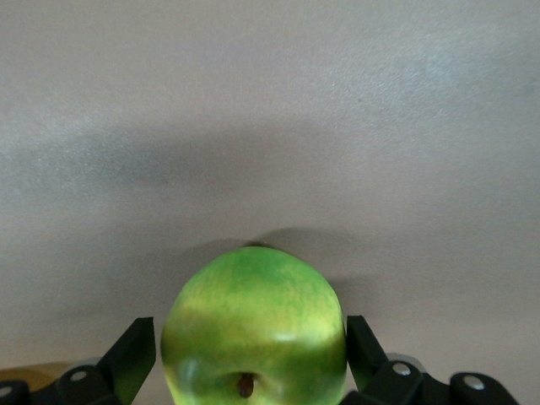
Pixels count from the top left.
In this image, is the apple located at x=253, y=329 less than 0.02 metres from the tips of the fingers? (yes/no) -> no
